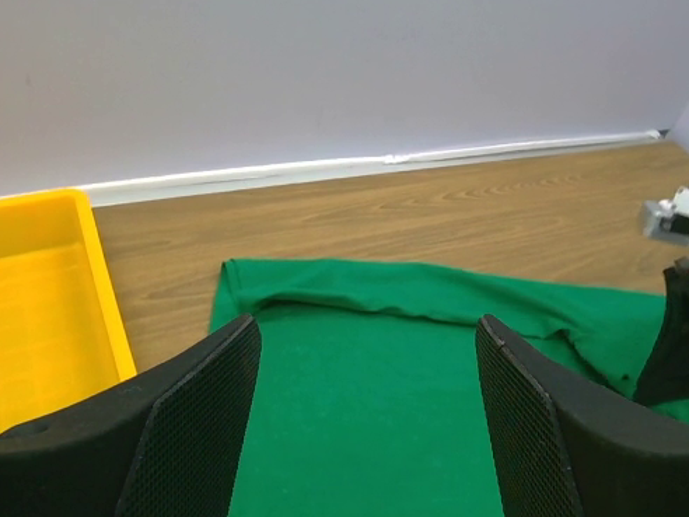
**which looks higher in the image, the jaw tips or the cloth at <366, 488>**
The jaw tips

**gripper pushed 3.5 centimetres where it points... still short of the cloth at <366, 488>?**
Yes

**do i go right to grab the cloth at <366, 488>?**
No

